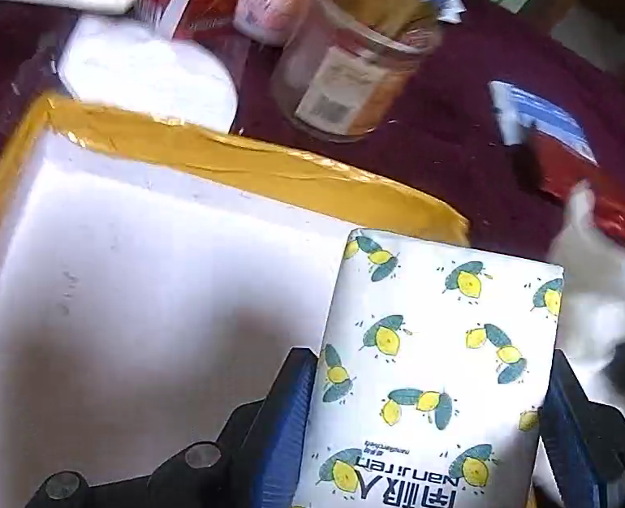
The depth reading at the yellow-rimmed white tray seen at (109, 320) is 19.2 centimetres.
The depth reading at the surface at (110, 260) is 20.3 centimetres.
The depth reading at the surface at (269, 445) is 8.5 centimetres.
